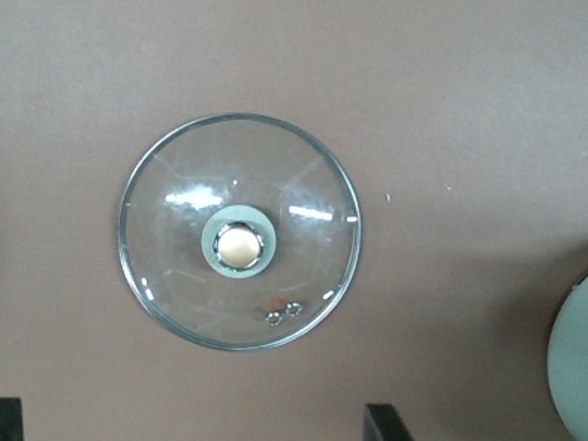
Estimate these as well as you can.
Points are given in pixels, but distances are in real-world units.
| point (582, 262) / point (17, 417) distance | 58.9 cm. |
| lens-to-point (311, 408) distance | 61.1 cm. |
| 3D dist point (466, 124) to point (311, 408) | 32.6 cm. |
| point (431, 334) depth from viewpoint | 61.0 cm. |
